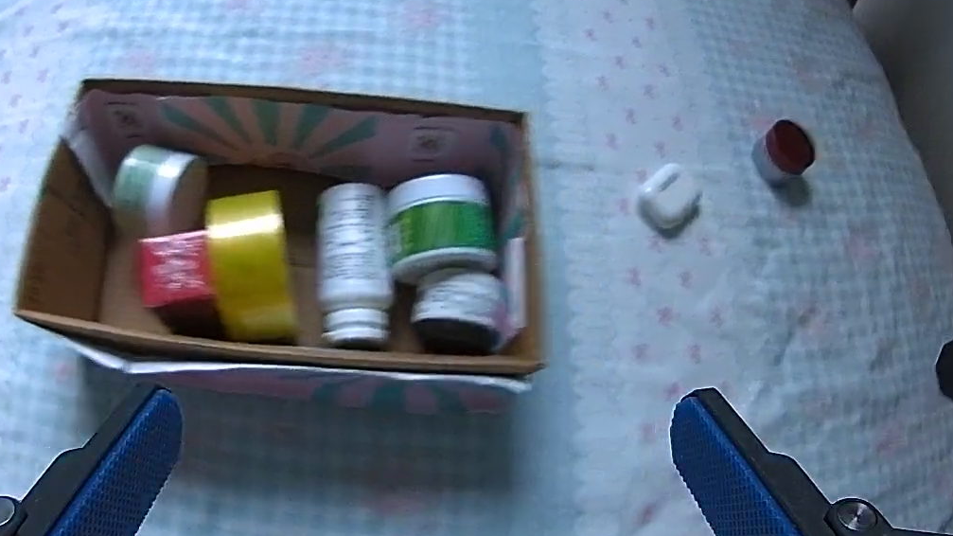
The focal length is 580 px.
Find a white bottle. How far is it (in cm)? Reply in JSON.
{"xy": [351, 261], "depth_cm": 37.3}
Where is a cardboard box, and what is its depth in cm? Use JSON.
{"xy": [278, 351], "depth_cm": 29.3}
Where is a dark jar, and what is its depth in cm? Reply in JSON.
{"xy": [458, 309], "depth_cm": 36.0}
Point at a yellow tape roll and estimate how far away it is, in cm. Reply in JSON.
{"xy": [250, 261], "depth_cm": 32.0}
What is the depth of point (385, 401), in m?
0.363
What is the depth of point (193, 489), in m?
0.338
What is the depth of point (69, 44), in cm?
47.8
